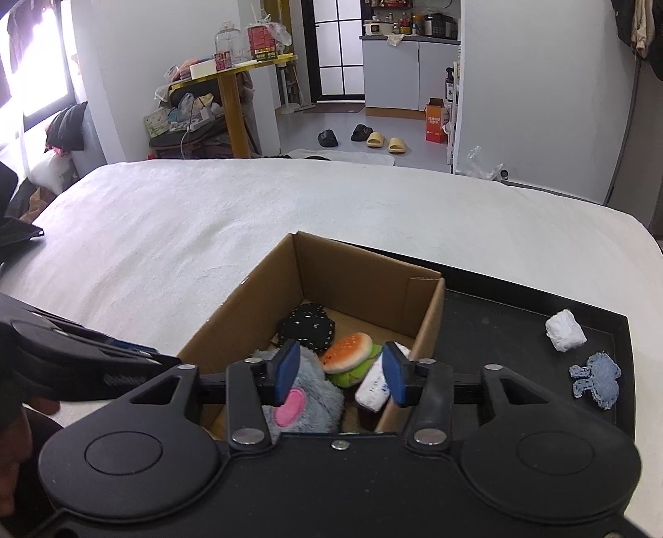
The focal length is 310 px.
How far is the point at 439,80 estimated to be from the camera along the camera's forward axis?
2.02m

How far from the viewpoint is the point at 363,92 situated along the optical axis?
106.08 inches

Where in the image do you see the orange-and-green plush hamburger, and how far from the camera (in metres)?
[350,358], 0.233 metres

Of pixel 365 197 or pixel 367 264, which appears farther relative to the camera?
pixel 365 197

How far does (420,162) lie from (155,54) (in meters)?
1.63

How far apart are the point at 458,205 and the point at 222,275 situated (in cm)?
40.9

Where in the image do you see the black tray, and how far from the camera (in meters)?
(497, 331), 0.302 meters

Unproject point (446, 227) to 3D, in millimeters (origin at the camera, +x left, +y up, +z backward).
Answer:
(-169, 74, -469)

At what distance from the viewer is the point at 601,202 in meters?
1.19

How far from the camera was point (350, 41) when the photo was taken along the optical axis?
2.35m

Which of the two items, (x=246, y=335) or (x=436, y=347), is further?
(x=436, y=347)

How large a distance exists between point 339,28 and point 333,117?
1025mm

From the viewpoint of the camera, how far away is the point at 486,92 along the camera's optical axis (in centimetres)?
112.8

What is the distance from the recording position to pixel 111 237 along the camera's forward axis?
53.1 centimetres

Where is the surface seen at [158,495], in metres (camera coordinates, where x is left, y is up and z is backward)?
(0.030, -0.037, -0.035)

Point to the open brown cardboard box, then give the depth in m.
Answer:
(365, 277), 0.285 m

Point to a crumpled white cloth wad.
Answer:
[565, 330]

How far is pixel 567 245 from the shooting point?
41.0 centimetres

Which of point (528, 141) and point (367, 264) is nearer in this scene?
point (367, 264)

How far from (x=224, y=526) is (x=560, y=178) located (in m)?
1.73

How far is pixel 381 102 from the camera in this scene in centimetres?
233.7
